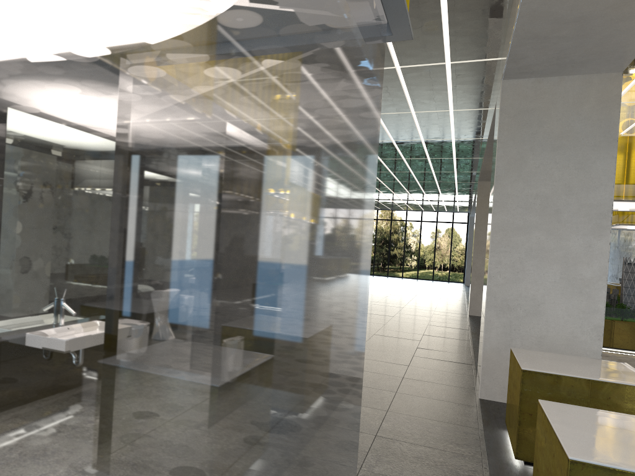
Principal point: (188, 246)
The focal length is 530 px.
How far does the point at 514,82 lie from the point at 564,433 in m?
6.92

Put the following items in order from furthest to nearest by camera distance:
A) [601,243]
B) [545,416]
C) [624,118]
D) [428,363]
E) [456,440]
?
1. [624,118]
2. [428,363]
3. [601,243]
4. [456,440]
5. [545,416]

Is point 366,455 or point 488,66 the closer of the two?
point 366,455

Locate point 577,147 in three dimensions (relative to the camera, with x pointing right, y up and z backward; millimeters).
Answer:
(6150, 1563, -8365)

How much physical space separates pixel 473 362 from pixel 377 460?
23.8 ft

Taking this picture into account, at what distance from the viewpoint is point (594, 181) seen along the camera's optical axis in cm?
826

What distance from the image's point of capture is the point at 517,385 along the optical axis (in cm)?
635

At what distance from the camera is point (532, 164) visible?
28.3 ft

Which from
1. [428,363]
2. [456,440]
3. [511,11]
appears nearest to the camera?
[456,440]

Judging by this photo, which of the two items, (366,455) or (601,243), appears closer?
(366,455)

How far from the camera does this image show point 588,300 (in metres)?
8.28

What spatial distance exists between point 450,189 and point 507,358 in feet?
74.8

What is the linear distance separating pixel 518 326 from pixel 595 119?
347 cm

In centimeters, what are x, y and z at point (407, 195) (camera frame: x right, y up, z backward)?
(1383, 319, -3342)

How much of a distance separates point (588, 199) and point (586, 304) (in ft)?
5.42

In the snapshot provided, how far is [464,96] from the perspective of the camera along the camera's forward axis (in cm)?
1169

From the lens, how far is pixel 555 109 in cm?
850

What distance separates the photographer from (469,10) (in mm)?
7556

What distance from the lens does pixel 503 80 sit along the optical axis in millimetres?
8831

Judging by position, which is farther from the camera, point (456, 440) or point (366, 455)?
point (456, 440)

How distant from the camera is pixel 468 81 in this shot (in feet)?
35.0

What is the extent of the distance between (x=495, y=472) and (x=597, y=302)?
4073mm

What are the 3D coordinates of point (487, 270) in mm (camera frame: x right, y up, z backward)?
(5046, -414, -8939)
